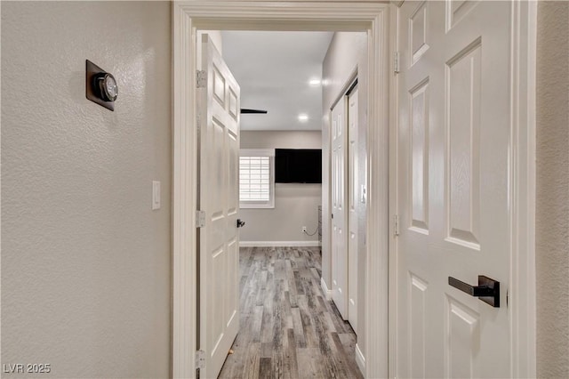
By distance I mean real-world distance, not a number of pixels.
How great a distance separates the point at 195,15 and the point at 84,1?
776mm

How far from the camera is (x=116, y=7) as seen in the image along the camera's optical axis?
108 cm

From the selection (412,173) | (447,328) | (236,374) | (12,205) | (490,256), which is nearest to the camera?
(12,205)

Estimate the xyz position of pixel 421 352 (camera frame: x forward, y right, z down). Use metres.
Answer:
(1.28, 0.55, 0.65)

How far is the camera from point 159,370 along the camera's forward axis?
1.48m

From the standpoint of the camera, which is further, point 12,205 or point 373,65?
point 373,65

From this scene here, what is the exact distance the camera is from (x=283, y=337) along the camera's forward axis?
2.65 m

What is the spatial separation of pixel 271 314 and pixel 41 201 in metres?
2.75

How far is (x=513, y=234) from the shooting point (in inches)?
31.4

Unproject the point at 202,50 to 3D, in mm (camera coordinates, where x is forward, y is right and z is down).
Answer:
(1766, -450, -761)

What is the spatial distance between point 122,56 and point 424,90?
1.13 meters

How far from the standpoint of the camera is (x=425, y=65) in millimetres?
1249

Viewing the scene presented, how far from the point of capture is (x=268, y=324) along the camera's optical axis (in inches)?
115

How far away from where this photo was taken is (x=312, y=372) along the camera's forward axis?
2131 mm

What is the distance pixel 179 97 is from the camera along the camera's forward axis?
1.60 meters

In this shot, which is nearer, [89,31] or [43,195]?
[43,195]

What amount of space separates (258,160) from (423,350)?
6383 mm

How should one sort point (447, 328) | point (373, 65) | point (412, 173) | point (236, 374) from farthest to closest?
1. point (236, 374)
2. point (373, 65)
3. point (412, 173)
4. point (447, 328)

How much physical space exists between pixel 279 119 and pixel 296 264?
2.83m

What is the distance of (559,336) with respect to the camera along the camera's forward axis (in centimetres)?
70

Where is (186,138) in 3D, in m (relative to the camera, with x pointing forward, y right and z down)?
(1.61, -0.49, -0.25)

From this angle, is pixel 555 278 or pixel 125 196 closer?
pixel 555 278

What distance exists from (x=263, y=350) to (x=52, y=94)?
222 cm
